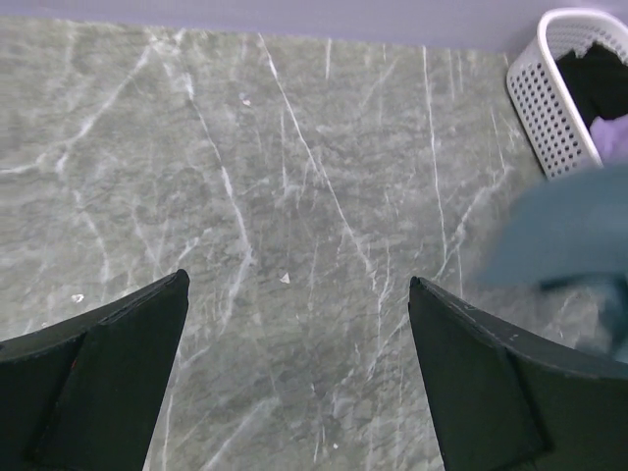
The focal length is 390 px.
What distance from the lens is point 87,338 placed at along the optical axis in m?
0.09

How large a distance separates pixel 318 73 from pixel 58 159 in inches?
11.52

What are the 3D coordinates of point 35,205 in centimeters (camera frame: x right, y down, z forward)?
(-23.1, -2.7, 31.6)

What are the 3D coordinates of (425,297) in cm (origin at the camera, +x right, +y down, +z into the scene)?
(3.7, 2.0, 12.8)

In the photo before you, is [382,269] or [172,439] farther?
[382,269]

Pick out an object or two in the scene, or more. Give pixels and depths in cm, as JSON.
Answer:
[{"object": "basket", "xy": [549, 108], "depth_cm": 51.1}]

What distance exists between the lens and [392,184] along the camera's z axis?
0.45m

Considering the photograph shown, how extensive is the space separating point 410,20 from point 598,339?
0.48 meters

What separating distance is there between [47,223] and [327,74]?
33.7 centimetres

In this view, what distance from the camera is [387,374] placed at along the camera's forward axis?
1.258ft

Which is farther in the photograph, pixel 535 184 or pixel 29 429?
pixel 535 184

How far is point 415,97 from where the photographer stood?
0.51 m

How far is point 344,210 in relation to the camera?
42.0 centimetres

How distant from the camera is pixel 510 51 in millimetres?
603

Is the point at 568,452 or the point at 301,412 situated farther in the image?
the point at 301,412

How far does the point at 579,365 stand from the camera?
0.217ft

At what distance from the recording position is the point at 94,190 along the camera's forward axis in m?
0.34

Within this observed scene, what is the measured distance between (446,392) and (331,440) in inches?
10.98
